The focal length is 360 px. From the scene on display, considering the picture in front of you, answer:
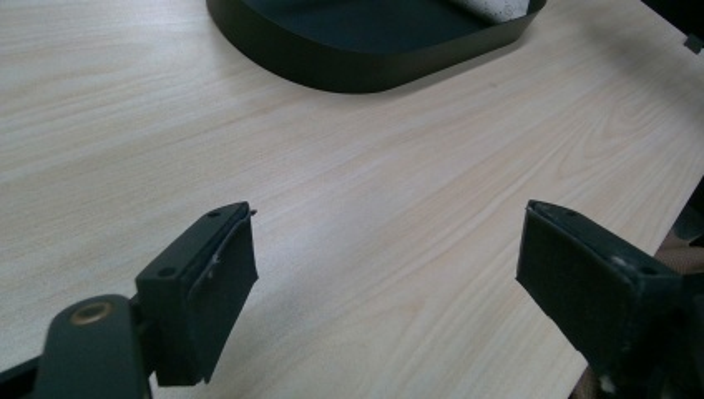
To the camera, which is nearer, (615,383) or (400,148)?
(615,383)

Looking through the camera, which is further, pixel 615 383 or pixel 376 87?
pixel 376 87

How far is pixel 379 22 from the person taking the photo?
257 mm

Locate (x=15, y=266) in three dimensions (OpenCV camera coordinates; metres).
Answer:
(-0.114, 0.023, 0.121)

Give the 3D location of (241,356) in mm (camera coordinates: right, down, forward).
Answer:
(-39, 56, 128)

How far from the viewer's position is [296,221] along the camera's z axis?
160 millimetres

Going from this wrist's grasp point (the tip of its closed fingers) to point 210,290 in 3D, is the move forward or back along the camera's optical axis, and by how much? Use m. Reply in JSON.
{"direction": "back", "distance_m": 0.041}

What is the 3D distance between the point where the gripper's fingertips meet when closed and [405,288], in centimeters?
5.8

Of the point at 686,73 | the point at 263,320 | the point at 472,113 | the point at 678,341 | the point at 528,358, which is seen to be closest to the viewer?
the point at 678,341

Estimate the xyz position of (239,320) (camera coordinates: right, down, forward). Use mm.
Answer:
(-42, 45, 134)

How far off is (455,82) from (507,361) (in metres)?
0.18

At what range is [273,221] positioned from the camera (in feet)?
0.52

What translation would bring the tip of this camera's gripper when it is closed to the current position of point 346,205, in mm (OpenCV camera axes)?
(-12, -5, 59)

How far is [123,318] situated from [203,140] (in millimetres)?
121

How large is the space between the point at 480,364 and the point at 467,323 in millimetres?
17

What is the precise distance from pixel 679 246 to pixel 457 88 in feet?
0.86

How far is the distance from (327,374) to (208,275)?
0.08m

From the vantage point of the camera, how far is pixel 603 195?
0.24 metres

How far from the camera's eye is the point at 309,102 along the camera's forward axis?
0.653 ft

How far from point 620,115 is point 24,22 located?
0.40m

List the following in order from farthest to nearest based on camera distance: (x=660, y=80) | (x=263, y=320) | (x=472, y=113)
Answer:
(x=660, y=80), (x=472, y=113), (x=263, y=320)

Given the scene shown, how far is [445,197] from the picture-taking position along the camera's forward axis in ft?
0.64

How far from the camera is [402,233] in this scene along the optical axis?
17.4cm

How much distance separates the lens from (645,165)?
270 mm

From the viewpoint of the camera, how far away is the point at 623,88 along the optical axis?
1.066ft

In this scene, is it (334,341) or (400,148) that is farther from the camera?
(400,148)

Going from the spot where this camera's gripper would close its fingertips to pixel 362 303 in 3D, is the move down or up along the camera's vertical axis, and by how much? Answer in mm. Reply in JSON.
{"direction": "down", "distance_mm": 36}
